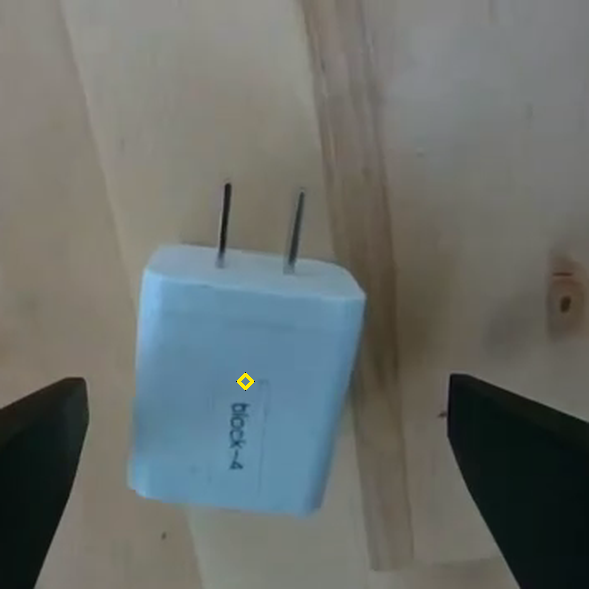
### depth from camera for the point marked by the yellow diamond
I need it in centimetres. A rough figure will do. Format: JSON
{"value_cm": 9}

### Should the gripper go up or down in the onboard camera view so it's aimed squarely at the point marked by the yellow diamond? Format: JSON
{"value": "up"}

